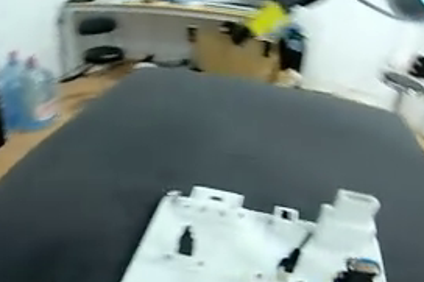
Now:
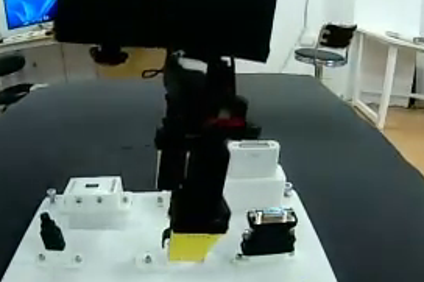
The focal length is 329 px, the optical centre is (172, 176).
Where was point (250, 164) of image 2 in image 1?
[352, 212]
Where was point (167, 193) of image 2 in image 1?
[277, 217]
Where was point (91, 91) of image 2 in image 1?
[198, 83]
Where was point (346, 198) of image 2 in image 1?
[414, 254]
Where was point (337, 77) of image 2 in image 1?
[415, 106]
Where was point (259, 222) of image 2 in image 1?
[353, 267]
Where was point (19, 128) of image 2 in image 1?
[129, 109]
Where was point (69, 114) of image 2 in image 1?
[179, 106]
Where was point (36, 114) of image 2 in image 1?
[146, 97]
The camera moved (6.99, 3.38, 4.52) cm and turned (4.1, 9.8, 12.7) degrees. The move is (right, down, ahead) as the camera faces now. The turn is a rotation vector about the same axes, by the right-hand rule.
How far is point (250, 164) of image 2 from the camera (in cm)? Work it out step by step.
In image 1: (352, 212)
Lens distortion: too large to triangulate
Estimated depth ≈ 27.4 cm
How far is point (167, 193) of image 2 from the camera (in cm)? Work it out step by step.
In image 1: (277, 217)
Lens distortion: too large to triangulate
Estimated depth ≈ 31.3 cm
